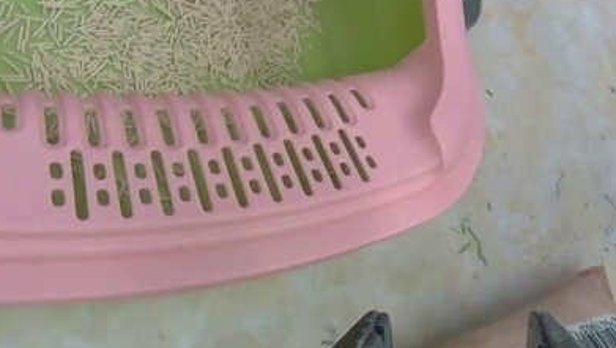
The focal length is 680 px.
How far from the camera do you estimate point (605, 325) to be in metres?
0.340

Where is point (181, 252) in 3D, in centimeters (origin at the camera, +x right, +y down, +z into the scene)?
(-4.2, 2.8, 24.9)

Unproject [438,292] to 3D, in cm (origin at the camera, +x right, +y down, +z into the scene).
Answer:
(7.6, 6.9, 38.7)

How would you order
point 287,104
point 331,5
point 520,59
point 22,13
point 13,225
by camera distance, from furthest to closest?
point 520,59 → point 331,5 → point 22,13 → point 287,104 → point 13,225

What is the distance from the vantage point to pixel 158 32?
373mm

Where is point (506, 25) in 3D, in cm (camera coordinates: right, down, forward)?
(14.6, -11.0, 49.5)

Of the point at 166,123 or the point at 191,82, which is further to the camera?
the point at 191,82

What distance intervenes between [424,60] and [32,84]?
176 millimetres

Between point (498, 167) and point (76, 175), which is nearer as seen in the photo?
point (76, 175)

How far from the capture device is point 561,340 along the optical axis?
0.381ft

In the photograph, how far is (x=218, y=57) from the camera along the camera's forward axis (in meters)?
0.381

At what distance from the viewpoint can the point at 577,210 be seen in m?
0.458

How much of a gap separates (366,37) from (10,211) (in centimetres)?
22.9

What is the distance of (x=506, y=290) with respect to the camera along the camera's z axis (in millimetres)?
407

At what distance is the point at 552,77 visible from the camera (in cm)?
49.7

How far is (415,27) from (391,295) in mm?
145

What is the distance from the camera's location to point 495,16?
0.494 m

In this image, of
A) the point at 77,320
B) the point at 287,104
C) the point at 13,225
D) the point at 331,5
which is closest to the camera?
the point at 13,225

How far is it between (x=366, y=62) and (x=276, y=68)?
50 mm

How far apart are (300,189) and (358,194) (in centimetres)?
2.5

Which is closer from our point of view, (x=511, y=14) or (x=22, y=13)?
(x=22, y=13)

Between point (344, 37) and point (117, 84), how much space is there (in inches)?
5.06

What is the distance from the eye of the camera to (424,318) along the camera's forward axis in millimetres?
378
